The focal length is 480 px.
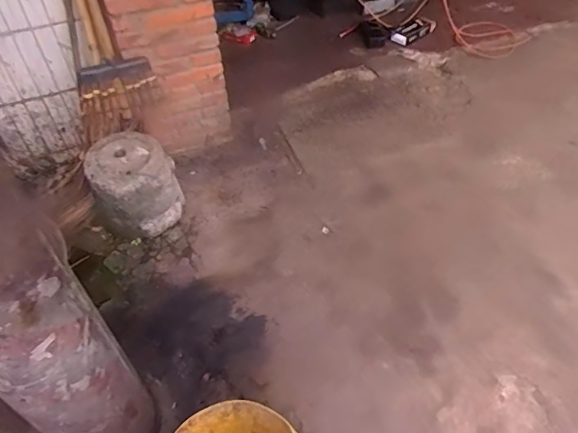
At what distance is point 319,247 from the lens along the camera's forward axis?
1.911 m

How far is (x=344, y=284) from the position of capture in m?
1.800

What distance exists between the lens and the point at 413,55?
2.665 m

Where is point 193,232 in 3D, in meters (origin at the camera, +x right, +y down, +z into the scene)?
(-0.375, 0.062, 1.941)

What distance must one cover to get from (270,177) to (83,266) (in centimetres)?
83.2

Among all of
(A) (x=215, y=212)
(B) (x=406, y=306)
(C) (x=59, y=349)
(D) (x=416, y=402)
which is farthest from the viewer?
(A) (x=215, y=212)

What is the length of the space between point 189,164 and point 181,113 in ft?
0.710

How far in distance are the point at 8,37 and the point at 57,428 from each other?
1.341 m

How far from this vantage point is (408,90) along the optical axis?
8.277 ft

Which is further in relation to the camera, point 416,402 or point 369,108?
point 369,108

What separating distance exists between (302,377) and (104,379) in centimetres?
64.1

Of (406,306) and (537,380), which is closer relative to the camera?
(537,380)

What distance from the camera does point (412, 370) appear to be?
151.4 centimetres

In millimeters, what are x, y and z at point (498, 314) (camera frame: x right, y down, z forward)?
(764, 358, 1716)

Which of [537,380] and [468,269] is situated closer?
[537,380]

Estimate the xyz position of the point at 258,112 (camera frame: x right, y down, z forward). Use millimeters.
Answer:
(-138, -479, 2235)

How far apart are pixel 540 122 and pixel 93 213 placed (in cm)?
221.7

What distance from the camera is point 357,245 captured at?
1934mm

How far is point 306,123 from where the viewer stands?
7.481ft

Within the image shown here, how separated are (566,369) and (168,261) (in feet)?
4.754

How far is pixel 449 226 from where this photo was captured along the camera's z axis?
2021mm

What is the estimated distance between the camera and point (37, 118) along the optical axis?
1.999m

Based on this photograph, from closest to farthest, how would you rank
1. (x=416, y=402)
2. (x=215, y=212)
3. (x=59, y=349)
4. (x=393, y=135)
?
1. (x=59, y=349)
2. (x=416, y=402)
3. (x=215, y=212)
4. (x=393, y=135)
